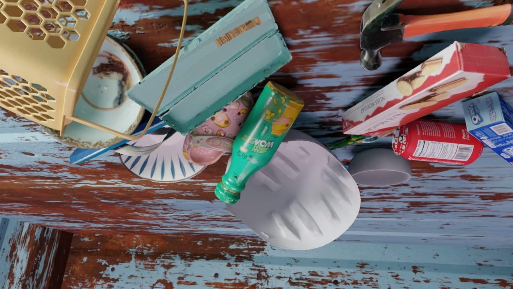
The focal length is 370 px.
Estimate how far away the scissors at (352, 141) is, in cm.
78.4
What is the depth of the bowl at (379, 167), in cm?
83.2
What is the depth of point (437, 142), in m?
0.640
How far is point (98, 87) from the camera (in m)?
0.464
